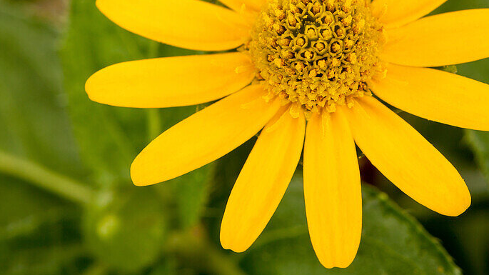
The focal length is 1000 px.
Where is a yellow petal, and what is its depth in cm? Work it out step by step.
Location: (170, 81)
Endpoints: (86, 90), (253, 71)
Apparent span = √((253 - 86)² + (90 - 71)²) = 168 px
Actual span ≈ 1.3 cm
Distance from the camera = focal length · actual span / apparent span = 1000 · 1.3 / 168 = 7.7 cm
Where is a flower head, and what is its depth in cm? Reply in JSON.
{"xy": [315, 48], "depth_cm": 8.0}
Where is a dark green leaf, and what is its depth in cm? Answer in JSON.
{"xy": [108, 42], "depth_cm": 8.7}
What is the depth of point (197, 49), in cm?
7.9
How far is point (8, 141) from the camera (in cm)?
10.6
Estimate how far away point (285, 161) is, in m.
0.076
